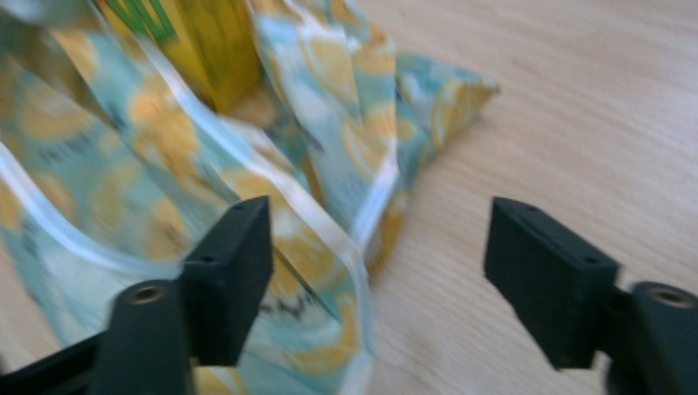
The depth of the yellow box seen at 209,41 is 18 cm.
The actual distance between the yellow box seen at 209,41 and pixel 201,310 is close to 15 cm.
In this image, the depth of pixel 580,287 is roughly 7 cm.
Of pixel 150,33 and pixel 201,310, nearest the camera position is pixel 201,310.
In this photo, of pixel 282,331 and pixel 679,214, the one closer to the camera is pixel 282,331.
The scene depth at pixel 344,353 is 13 cm.
The scene depth at pixel 353,348 is 13 cm.
